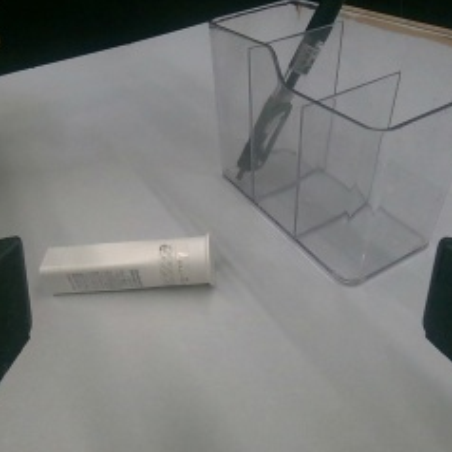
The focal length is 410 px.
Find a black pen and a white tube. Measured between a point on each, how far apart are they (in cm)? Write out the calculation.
Black pen: at (276, 111), depth ~ 19.7 cm
White tube: at (122, 266), depth ~ 20.5 cm
Gap across the image ~ 10.6 cm
Depth gap = 20.5 - 19.7 = 0.8 cm
Distance = sqrt(gap across the image**2 + depth gap**2) = sqrt(10.6**2 + 0.8**2) = 10.6 cm
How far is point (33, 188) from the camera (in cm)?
30.6
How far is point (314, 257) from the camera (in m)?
0.219
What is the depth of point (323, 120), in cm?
17.0
